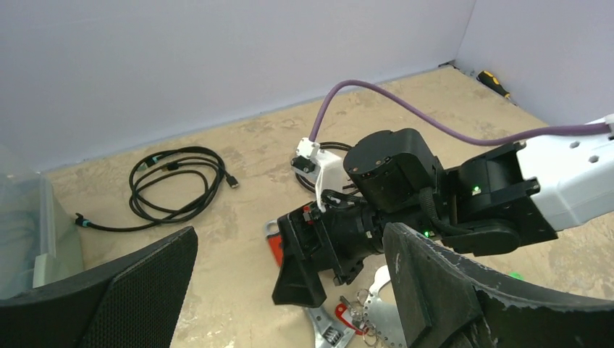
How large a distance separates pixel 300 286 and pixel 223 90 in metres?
0.49

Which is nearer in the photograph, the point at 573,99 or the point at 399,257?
the point at 399,257

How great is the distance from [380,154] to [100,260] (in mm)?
449

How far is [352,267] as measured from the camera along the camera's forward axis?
345mm

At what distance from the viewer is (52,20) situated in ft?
1.58

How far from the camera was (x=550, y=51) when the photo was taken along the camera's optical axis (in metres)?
0.70

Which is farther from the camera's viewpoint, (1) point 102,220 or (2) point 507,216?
(1) point 102,220

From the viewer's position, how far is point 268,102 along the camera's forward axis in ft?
2.47

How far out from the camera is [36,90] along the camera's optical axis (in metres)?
0.53

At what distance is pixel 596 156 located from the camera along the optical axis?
211 mm

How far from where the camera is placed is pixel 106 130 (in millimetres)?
626

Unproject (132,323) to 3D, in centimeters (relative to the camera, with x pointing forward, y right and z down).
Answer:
(8.6, -5.0, 4.1)

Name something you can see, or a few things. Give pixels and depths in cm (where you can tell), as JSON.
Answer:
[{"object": "red-headed key", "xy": [345, 312], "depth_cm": 40.9}, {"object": "keyring", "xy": [384, 314]}]

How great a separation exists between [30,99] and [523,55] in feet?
3.45

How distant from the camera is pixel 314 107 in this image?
748mm

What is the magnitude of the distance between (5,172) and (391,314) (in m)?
0.51

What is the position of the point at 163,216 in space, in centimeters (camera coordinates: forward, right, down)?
(51.8, -24.8, 6.6)

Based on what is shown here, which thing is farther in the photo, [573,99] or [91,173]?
[573,99]
